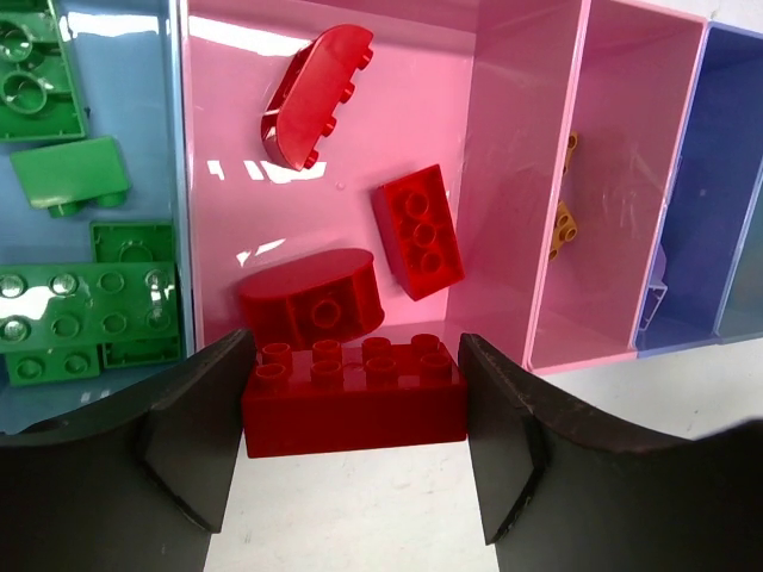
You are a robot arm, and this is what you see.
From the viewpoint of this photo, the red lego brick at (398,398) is 12.5 centimetres away.
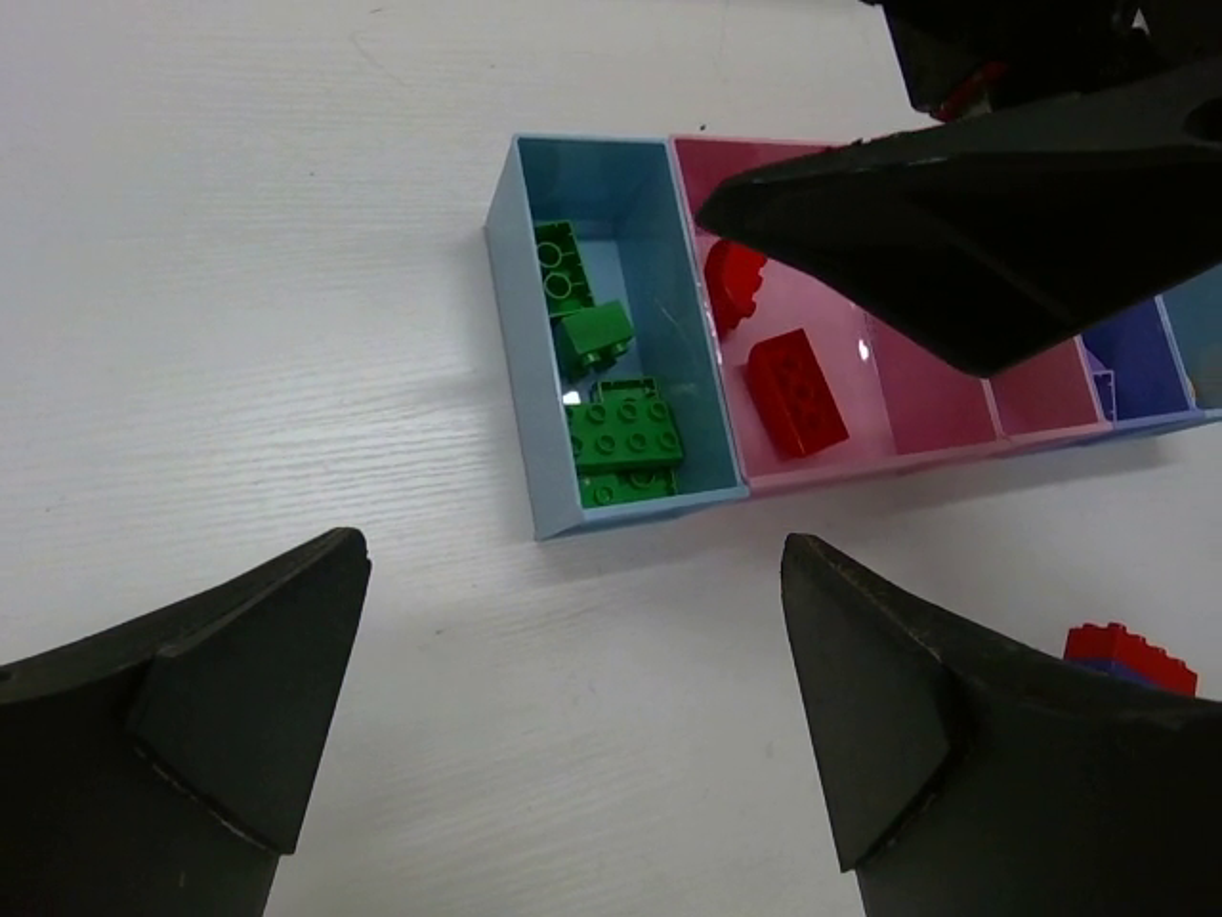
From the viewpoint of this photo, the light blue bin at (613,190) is 37.1 centimetres away.
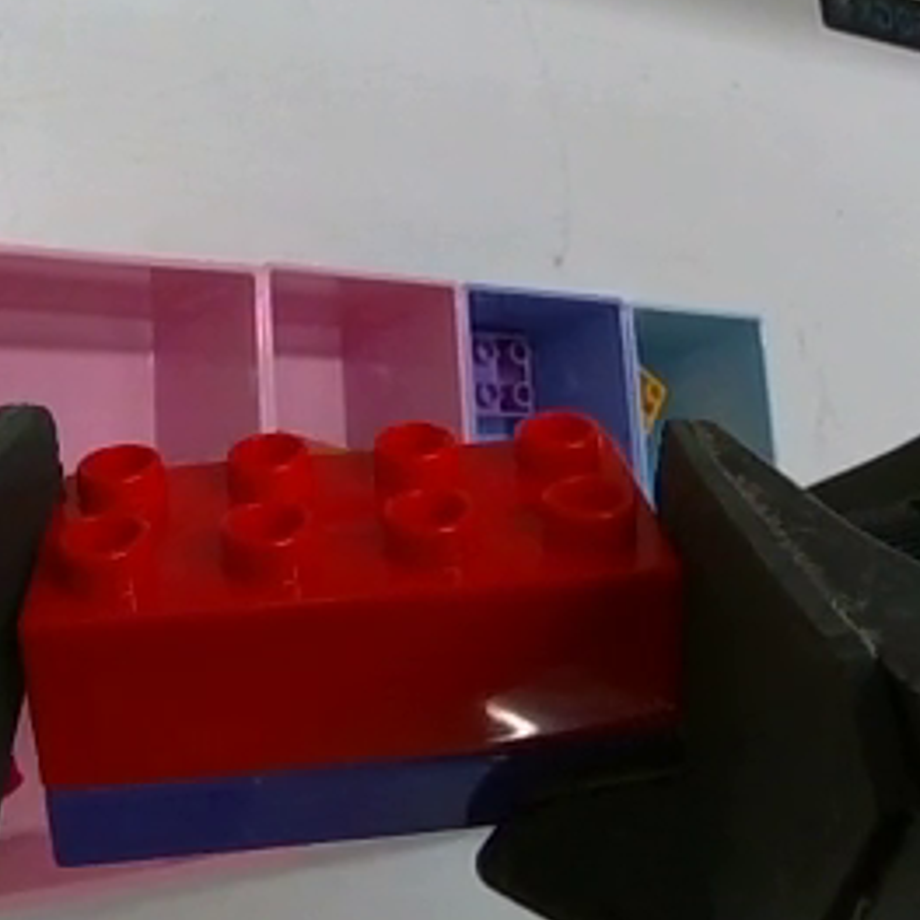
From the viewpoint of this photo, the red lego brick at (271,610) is 12.8 centimetres away.
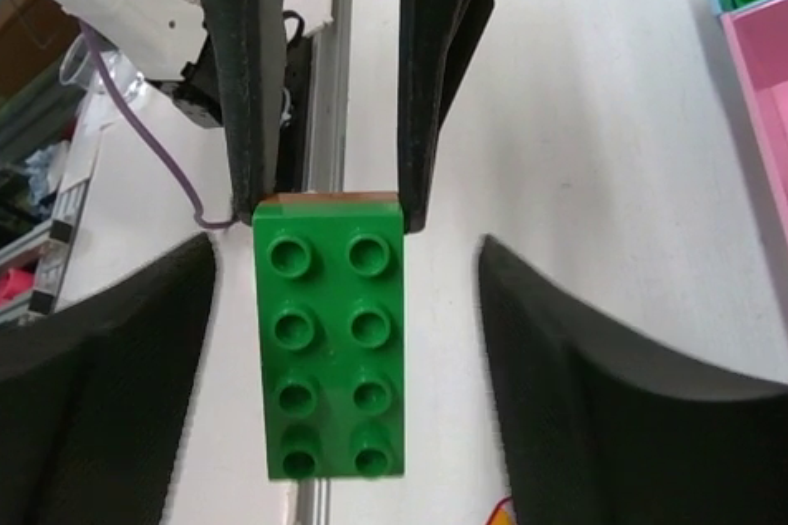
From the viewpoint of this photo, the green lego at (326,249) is 13.3 centimetres away.
